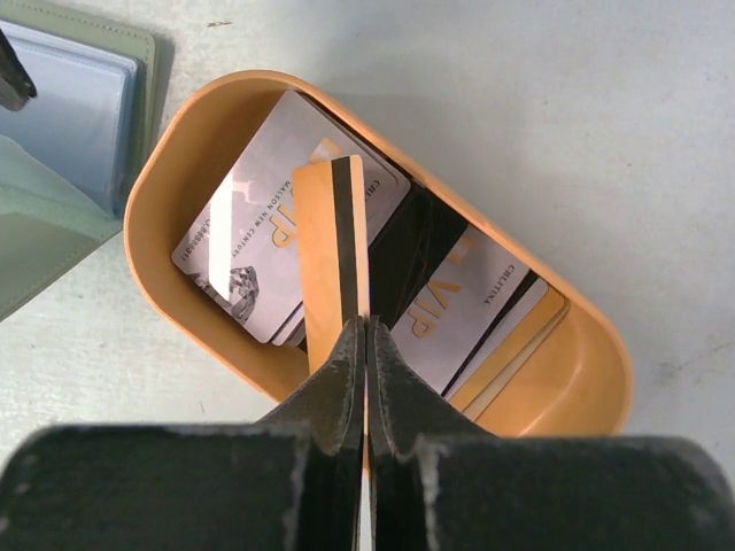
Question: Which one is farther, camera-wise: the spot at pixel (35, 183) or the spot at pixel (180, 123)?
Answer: the spot at pixel (35, 183)

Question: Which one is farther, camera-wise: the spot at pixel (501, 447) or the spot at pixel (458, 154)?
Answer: the spot at pixel (458, 154)

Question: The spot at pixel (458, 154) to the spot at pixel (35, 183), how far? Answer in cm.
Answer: 18.4 cm

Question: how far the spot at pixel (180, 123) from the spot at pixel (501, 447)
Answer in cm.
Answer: 17.0 cm

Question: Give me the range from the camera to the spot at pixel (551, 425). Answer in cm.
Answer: 20.3 cm

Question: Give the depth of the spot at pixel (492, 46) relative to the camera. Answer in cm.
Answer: 18.8 cm

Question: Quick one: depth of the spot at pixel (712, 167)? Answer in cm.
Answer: 18.4 cm

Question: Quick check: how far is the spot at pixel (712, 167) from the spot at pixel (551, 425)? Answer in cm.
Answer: 11.8 cm

